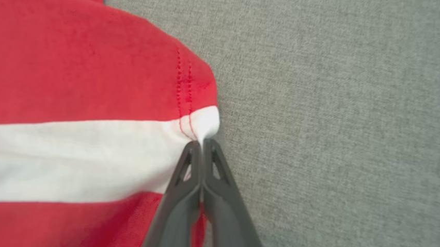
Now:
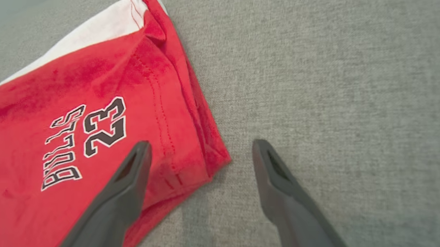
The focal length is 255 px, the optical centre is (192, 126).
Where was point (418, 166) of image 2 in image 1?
[383, 16]
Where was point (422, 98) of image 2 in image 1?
out of view
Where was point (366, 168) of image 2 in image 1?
[352, 12]
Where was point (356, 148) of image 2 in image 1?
[348, 1]
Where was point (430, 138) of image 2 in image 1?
[393, 4]
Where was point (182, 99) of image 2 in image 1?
moved
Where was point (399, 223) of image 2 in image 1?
[366, 42]
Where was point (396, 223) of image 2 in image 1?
[364, 42]
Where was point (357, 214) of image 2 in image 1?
[341, 34]
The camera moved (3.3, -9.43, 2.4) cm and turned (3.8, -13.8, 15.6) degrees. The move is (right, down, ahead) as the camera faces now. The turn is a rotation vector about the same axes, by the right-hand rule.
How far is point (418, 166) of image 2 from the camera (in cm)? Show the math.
In image 1: (383, 16)
Lens distortion: too large to triangulate
Estimated depth ≈ 8.8 cm
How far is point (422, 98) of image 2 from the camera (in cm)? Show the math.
In image 1: out of view, so can't triangulate
Estimated depth ≈ 9.5 cm
